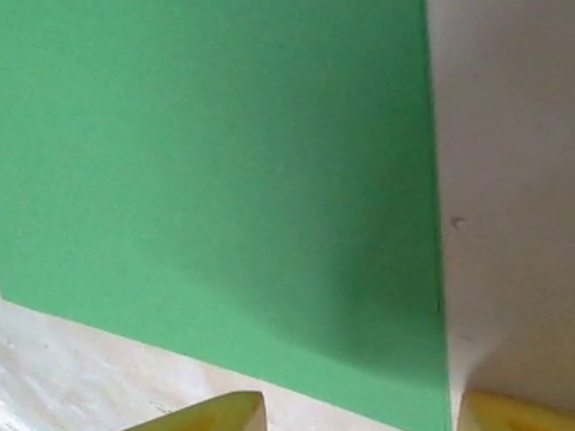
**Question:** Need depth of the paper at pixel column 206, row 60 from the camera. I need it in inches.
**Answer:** Roughly 3.4 in from the viewpoint.

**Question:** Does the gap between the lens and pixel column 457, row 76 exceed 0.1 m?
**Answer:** nope

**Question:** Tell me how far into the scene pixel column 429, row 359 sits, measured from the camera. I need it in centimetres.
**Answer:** Approximately 9.0 cm.

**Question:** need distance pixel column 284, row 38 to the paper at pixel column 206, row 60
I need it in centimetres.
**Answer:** The distance is about 1.3 cm.

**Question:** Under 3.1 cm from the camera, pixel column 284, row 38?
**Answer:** nope

